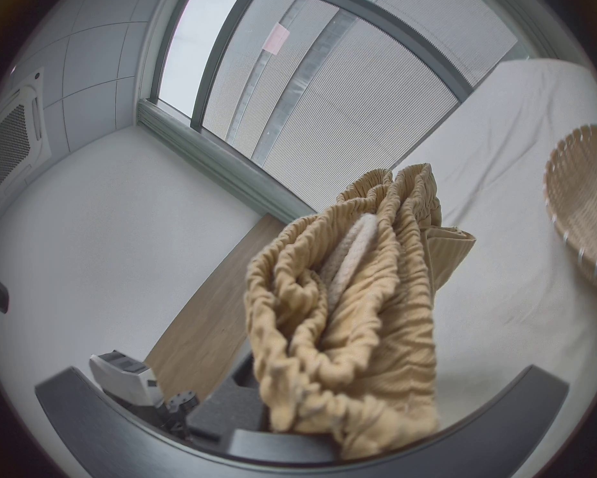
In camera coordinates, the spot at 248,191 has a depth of 52.9 in.
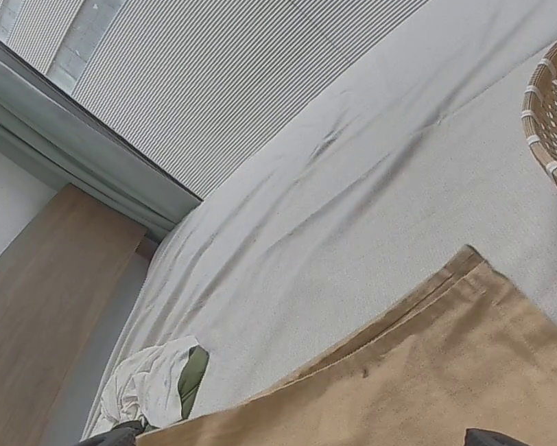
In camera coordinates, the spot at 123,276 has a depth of 53.2 in.
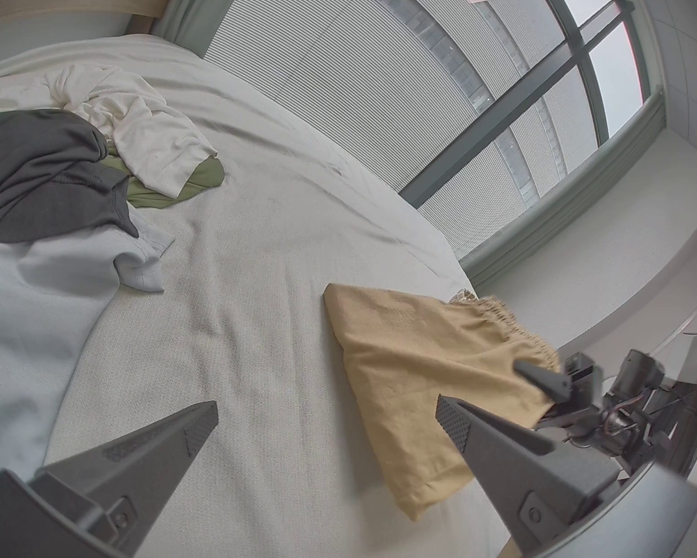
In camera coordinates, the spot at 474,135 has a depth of 45.0 in.
